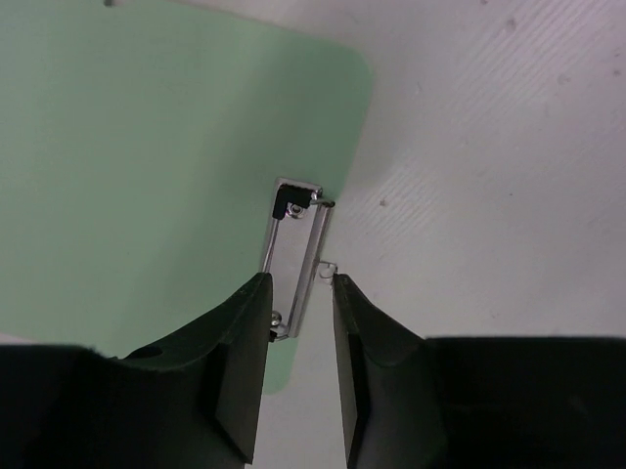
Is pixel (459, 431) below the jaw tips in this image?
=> Yes.
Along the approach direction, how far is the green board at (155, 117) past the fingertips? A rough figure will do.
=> 7 centimeters forward.
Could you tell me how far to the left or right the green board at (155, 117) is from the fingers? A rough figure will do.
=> Roughly 7 centimeters left for the green board at (155, 117).
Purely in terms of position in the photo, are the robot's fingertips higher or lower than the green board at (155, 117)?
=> In the photo, the robot's fingertips appear lower than the green board at (155, 117).
